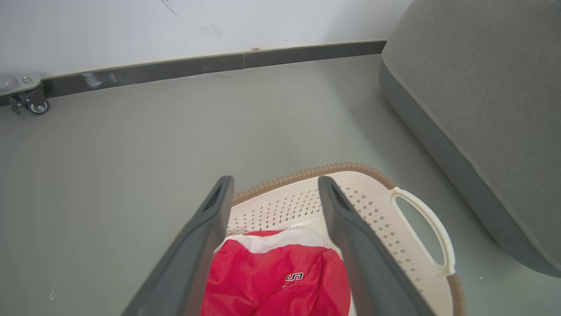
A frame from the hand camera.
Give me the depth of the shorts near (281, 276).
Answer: ~30.8 cm
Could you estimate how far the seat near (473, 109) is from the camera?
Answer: ~34.9 cm
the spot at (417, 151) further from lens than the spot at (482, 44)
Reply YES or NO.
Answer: YES
